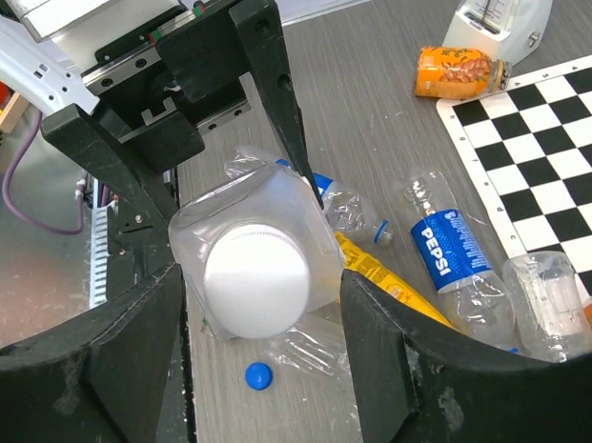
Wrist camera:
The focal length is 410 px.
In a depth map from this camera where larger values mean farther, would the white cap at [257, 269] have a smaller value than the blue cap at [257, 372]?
yes
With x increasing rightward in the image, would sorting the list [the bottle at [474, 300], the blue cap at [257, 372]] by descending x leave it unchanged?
yes
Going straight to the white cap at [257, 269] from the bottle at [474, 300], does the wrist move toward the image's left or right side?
left
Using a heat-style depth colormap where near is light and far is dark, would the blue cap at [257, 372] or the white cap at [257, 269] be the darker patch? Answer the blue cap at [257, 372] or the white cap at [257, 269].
the blue cap
